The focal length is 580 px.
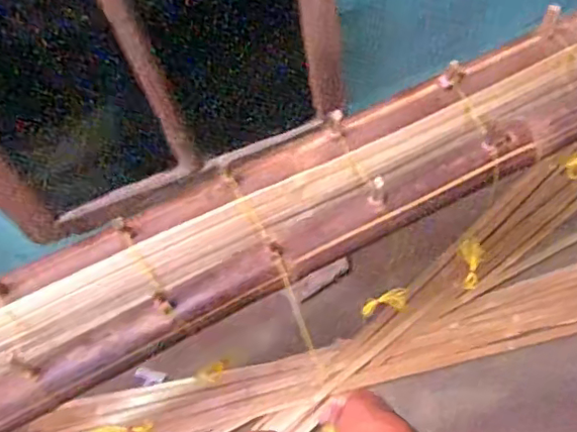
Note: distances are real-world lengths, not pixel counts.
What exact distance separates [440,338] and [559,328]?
1.127 feet

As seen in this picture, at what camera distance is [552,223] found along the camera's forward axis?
1.67 metres

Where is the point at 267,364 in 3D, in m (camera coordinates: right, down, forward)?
(-0.051, 0.405, 1.563)

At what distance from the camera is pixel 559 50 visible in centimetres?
85.9

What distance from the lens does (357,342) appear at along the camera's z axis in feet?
4.99

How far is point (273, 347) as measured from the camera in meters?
1.63

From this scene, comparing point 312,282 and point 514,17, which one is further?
point 312,282

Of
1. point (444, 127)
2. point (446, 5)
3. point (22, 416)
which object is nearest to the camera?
point (22, 416)

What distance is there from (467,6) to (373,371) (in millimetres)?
889

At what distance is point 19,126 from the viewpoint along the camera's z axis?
3.417 feet

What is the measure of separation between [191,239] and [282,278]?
0.472 ft

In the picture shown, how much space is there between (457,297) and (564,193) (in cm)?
48.2

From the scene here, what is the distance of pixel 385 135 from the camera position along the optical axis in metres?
0.82

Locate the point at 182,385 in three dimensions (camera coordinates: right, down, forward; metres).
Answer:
(-0.273, 0.455, 1.570)

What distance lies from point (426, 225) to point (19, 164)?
98.4cm

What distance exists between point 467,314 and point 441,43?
28.39 inches

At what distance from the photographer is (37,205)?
3.686 ft

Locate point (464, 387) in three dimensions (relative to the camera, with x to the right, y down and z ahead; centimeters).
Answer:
(48.9, 47.5, 151.9)

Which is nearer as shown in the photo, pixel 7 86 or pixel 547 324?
pixel 7 86

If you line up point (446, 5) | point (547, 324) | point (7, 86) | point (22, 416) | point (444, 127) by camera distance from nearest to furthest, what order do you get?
point (22, 416) → point (444, 127) → point (7, 86) → point (446, 5) → point (547, 324)

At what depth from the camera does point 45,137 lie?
3.532ft

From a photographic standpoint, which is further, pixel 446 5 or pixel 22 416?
pixel 446 5

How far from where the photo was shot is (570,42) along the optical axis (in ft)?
2.83
